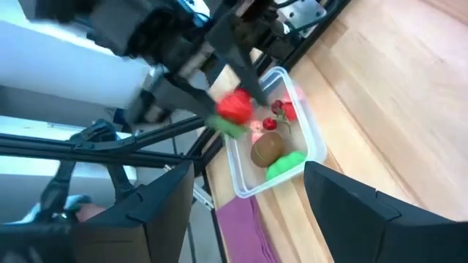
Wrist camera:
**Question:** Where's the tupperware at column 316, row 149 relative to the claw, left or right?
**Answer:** Right.

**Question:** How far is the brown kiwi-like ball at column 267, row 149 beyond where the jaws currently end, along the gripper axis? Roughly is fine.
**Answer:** Approx. 26 cm.

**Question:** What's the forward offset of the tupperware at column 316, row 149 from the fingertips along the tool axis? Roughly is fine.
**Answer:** Approx. 17 cm.

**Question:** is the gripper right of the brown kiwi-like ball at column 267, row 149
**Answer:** Nope.

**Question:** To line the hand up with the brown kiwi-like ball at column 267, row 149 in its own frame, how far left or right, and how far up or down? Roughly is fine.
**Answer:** 5 cm right; 11 cm down.

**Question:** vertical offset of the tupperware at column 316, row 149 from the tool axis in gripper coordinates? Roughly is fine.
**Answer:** 7 cm down.

